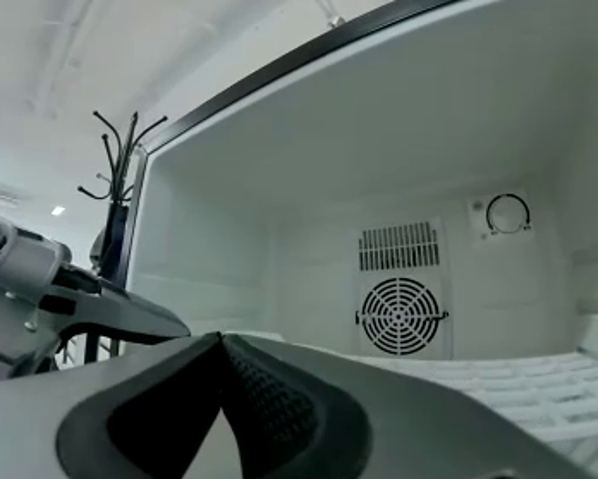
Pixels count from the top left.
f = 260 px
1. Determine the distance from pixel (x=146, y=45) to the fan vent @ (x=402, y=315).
4.47 m
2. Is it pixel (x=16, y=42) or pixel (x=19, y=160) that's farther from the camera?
pixel (x=19, y=160)
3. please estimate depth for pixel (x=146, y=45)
2.75 m
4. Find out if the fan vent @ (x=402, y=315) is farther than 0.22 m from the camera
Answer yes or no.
yes
